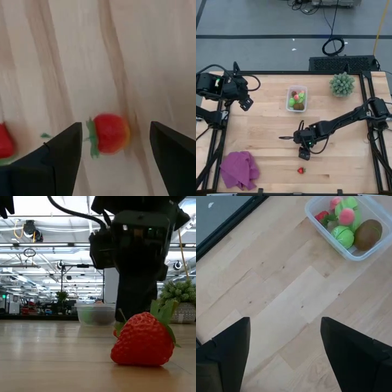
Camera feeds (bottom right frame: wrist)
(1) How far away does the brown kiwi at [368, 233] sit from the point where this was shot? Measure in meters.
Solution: Roughly 0.352 meters.
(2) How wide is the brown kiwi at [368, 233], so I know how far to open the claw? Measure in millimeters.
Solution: Roughly 46 millimeters.
